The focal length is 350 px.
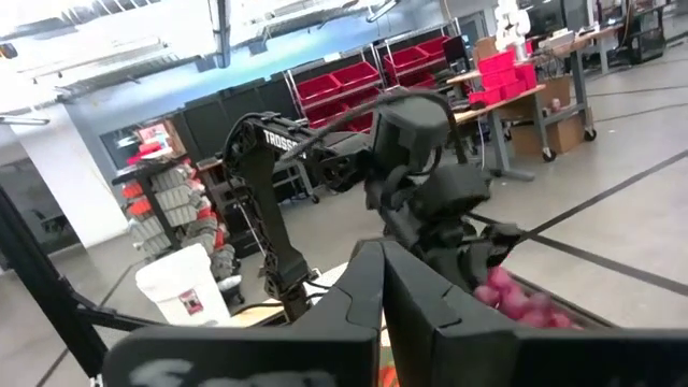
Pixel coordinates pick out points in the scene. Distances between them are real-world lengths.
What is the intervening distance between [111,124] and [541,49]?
215.18 inches

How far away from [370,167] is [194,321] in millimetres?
2401

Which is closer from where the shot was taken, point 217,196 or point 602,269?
point 602,269

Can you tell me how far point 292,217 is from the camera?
4.373 metres

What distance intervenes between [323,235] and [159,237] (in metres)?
1.479

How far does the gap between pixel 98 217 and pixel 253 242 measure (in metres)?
3.047

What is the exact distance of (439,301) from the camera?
2.63 inches

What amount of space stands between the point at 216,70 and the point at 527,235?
15.423 ft

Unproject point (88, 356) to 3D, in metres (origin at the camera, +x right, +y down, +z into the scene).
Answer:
(-0.452, 0.283, 0.605)

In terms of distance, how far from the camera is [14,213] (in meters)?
0.545

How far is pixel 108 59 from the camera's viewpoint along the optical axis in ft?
14.163

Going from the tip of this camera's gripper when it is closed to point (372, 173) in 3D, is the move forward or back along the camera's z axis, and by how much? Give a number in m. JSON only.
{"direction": "forward", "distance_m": 0.273}

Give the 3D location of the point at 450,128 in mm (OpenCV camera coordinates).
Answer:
(106, -67, 346)

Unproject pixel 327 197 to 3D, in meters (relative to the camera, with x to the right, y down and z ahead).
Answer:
(-0.241, 0.022, 4.681)

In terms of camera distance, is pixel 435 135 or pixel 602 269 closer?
pixel 435 135

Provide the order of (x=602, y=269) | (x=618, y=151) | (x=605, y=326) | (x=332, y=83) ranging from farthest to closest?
(x=332, y=83) → (x=618, y=151) → (x=602, y=269) → (x=605, y=326)

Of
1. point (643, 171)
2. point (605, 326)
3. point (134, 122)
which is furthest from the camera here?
point (134, 122)

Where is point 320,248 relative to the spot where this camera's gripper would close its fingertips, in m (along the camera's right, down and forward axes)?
(-0.235, 0.473, 3.103)

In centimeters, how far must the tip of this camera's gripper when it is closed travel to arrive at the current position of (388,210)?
24.7

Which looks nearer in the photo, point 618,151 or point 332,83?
point 618,151

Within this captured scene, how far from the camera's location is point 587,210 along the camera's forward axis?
2319 mm

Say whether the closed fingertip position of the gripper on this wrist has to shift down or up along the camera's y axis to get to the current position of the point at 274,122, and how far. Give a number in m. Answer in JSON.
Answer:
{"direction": "up", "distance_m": 0.128}

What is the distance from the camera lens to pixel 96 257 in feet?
16.792

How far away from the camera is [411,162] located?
343 mm

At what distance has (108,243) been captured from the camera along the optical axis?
5.342 metres

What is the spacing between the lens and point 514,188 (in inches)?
118.07

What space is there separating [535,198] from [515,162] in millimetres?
961
